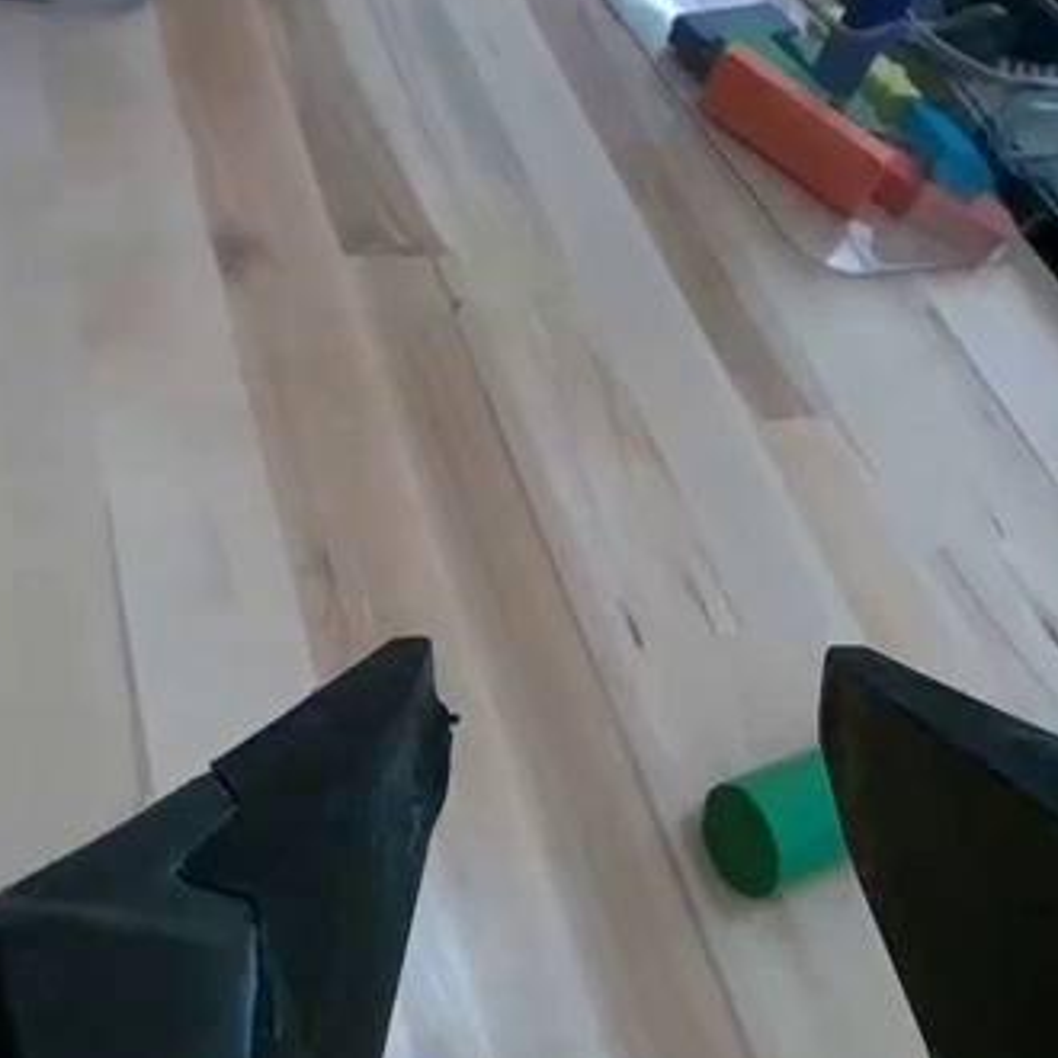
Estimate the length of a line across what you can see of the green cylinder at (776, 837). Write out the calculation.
Real size ~ 2.7 cm
Edges: (753, 774), (793, 882)
Size in pixels = sqrt((793 - 753)**2 + (882 - 774)**2) = 115 px
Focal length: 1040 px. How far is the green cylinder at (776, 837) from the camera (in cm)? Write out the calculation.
Depth = focal length * real size / size in pixels = 1040 * 2.7 / 115 = 24.4 cm
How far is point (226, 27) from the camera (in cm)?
41.3
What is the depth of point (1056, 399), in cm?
45.0
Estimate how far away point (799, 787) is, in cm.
26.1
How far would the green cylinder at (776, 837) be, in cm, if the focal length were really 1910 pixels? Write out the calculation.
Depth = focal length * real size / size in pixels = 1910 * 2.7 / 115 = 44.8 cm
